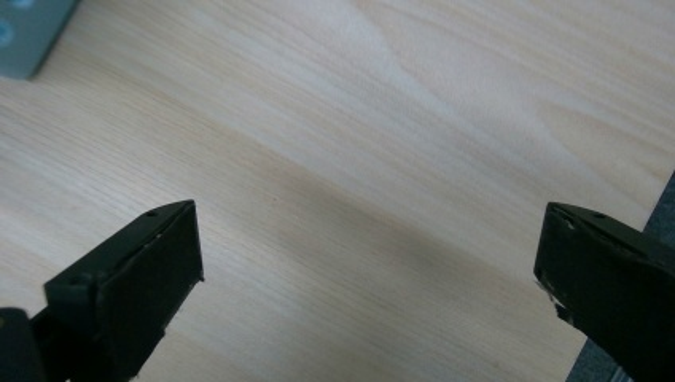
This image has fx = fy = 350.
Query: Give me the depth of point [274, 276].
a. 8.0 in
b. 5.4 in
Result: b. 5.4 in
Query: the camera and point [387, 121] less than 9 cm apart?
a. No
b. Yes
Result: a. No
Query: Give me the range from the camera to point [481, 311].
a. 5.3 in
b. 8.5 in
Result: a. 5.3 in
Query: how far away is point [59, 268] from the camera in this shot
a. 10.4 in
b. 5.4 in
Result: b. 5.4 in
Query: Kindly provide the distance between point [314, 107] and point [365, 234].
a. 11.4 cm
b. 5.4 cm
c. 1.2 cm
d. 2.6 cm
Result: b. 5.4 cm
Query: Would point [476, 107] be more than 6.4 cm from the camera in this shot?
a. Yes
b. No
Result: a. Yes
